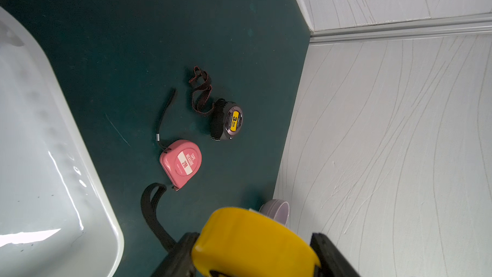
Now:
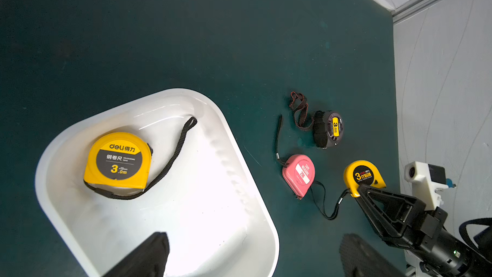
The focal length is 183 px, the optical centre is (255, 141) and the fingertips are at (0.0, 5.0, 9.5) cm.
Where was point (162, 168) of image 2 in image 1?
out of view
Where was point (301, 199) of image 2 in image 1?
[177, 190]
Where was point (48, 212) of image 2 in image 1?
out of view
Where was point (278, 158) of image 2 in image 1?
[158, 140]
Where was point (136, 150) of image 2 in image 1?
out of view
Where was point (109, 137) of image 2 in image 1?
out of view
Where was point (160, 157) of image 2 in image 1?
out of view
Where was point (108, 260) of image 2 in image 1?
out of view
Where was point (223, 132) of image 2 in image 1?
[42, 83]
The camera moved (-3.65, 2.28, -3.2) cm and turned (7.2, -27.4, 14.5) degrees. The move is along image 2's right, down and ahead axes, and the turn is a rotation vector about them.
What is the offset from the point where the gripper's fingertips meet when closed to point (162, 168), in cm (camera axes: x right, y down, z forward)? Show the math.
Same point in image 1: out of view, so can't triangulate
Depth ≈ 23.2 cm
Right of the camera ≈ -11.9 cm
Down from the camera ≈ 3.1 cm
Offset = (right, down, depth) - fingertips = (-11.9, 3.1, 23.2) - (0.0, 5.0, 9.5) = (-11.9, -1.9, 13.7) cm
Is that point where the fingertips would close? no
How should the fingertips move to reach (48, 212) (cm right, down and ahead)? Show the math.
Same point in image 1: out of view, so can't triangulate
Depth ≈ 13.9 cm
Right of the camera ≈ -15.8 cm
Down from the camera ≈ 5.1 cm
Offset = (right, down, depth) - fingertips = (-15.8, 5.1, 13.9) - (0.0, 5.0, 9.5) = (-15.8, 0.1, 4.4) cm
Is that point where the fingertips would close? no
